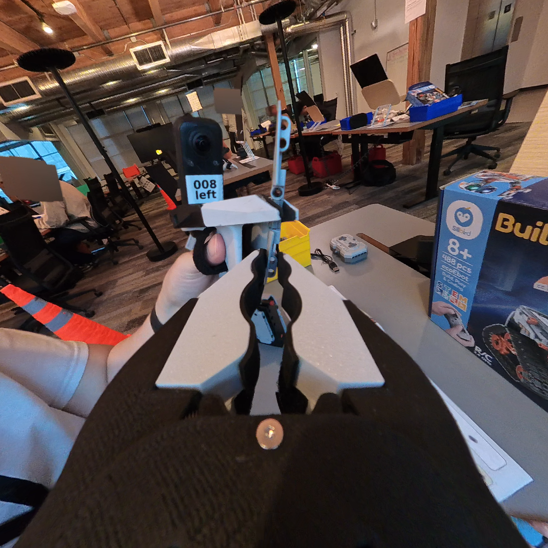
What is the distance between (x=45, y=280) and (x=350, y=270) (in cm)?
246.5

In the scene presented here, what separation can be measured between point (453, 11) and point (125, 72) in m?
6.431

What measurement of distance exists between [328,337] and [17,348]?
41.6cm

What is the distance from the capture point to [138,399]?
2.38 inches

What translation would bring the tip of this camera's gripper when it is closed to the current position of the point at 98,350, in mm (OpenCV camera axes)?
(-280, 135, 215)

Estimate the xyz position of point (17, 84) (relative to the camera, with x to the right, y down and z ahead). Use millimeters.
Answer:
(-4866, -3600, 4358)

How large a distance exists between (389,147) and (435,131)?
2.771m

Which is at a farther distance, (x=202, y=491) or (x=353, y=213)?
(x=353, y=213)

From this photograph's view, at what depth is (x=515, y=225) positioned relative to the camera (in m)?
0.209

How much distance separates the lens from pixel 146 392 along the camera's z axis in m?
0.062

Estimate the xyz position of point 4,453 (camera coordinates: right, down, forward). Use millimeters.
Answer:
(-271, 180, 231)

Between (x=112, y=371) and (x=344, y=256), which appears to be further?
(x=344, y=256)

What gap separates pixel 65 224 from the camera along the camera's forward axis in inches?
106.86

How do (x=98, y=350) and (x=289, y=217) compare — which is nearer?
(x=289, y=217)

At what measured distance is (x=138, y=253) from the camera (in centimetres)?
324.5

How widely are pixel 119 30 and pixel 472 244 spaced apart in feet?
25.019

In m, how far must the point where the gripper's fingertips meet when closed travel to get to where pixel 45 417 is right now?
0.342

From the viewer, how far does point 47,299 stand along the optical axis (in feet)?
7.153

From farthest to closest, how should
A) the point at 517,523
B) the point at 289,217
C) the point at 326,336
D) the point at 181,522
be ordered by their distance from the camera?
the point at 517,523, the point at 289,217, the point at 326,336, the point at 181,522

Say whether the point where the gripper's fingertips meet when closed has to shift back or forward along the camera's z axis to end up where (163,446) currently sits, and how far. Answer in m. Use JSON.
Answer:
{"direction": "back", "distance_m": 0.105}

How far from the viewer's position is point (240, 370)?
0.070m

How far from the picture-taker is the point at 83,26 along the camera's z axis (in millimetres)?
3845

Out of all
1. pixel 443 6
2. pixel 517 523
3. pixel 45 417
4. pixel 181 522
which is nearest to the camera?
pixel 181 522

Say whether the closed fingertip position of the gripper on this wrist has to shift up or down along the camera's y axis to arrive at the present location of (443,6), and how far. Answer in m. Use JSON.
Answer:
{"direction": "up", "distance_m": 4.748}

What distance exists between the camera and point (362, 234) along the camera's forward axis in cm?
67.1

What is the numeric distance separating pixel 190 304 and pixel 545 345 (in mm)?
333

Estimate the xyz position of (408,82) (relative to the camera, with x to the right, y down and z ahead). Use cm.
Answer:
(161.7, -231.1, 276.8)
